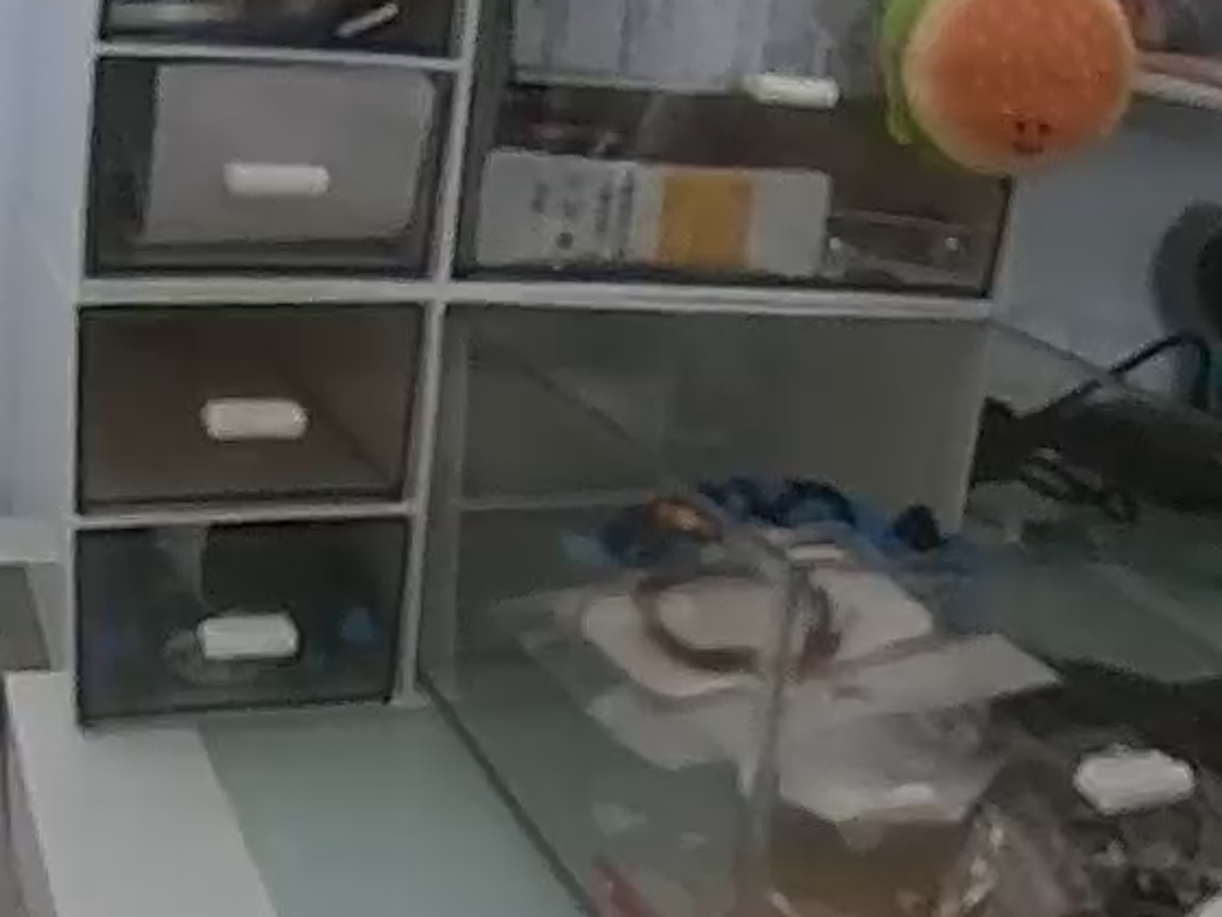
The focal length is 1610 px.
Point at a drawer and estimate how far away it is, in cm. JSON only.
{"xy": [193, 405], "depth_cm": 30.6}
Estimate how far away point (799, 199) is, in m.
0.355
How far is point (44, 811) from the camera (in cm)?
28.8
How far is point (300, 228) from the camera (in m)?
0.303
